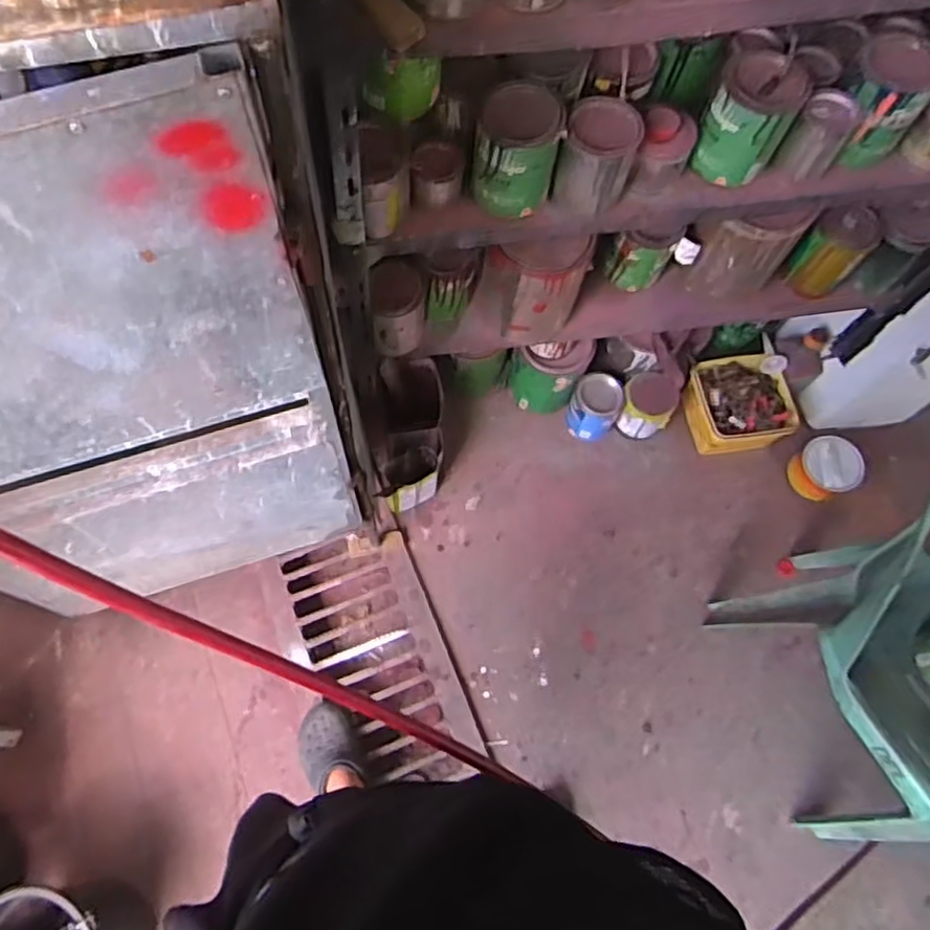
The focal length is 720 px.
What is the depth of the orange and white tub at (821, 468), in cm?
155.7
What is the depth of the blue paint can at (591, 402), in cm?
158.2
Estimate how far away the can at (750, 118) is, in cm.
95.4
